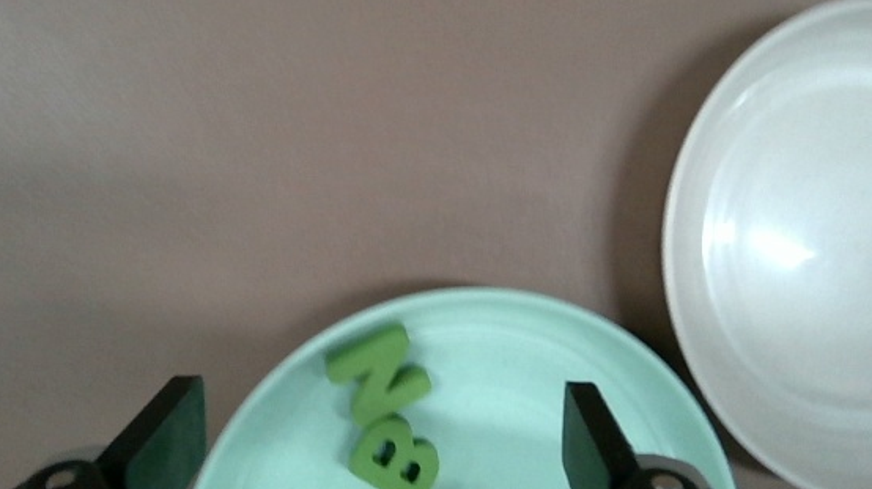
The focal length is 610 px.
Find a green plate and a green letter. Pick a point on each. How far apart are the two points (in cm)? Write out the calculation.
Green plate: at (277, 488), depth ≈ 21.4 cm
Green letter: at (395, 463), depth ≈ 21.3 cm
Gap across the image ≈ 4.3 cm
Depth gap = 21.4 - 21.3 = 0.1 cm
Straight-line distance = √(gap across the image² + depth gap²) = √(4.3² + 0.1²) = 4.3 cm
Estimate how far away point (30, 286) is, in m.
0.214
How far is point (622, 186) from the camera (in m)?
0.240
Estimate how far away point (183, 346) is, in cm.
21.9
